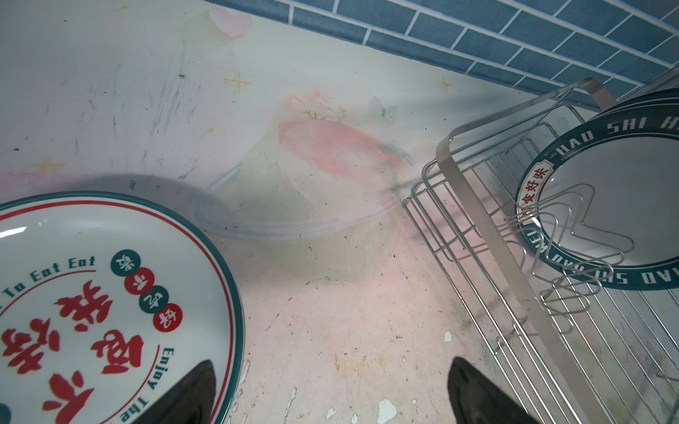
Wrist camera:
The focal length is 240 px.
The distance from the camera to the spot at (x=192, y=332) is 17.3cm.
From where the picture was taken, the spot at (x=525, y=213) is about 31.7cm away.
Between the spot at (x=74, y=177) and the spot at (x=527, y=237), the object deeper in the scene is the spot at (x=527, y=237).
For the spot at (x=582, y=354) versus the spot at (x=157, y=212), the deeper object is the spot at (x=582, y=354).
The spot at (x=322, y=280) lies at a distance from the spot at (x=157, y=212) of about 15.0cm.
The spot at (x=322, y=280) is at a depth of 24.4cm.
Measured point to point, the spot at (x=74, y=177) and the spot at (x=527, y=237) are 50.6cm apart.
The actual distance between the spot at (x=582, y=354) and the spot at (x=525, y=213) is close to 18.3cm.
